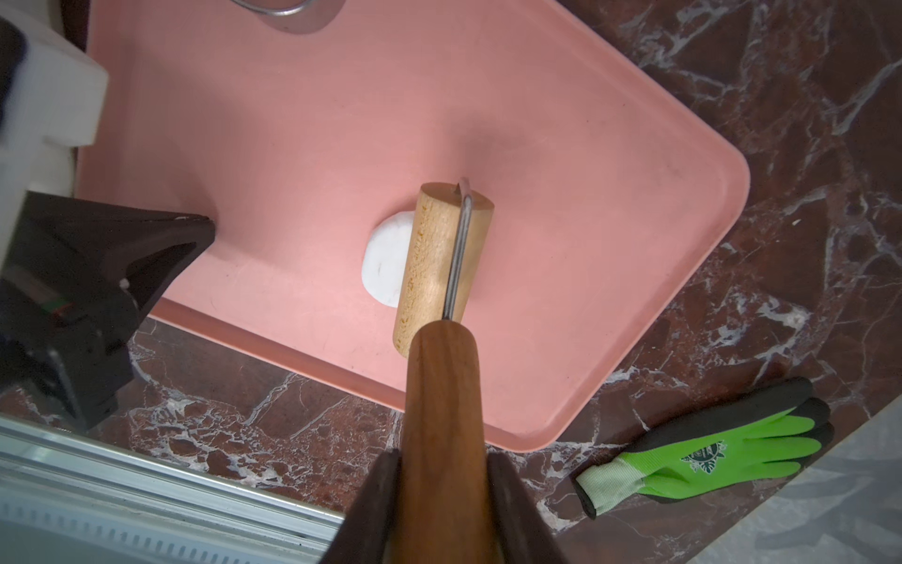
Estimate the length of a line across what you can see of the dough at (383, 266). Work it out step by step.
Real size ≈ 5.7 cm
Opposite edges: (377, 300), (393, 215)
Apparent size = √((393 - 377)² + (300 - 215)²) = 86 px
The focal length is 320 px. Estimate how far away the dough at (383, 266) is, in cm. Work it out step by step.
Depth = focal length × real size / apparent size = 320 × 5.7 / 86 = 21.2 cm
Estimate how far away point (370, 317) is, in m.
0.242
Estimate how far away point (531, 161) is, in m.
0.206
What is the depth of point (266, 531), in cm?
33.2
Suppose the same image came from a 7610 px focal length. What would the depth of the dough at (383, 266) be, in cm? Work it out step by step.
Depth = focal length × real size / apparent size = 7610 × 5.7 / 86 = 504.4 cm
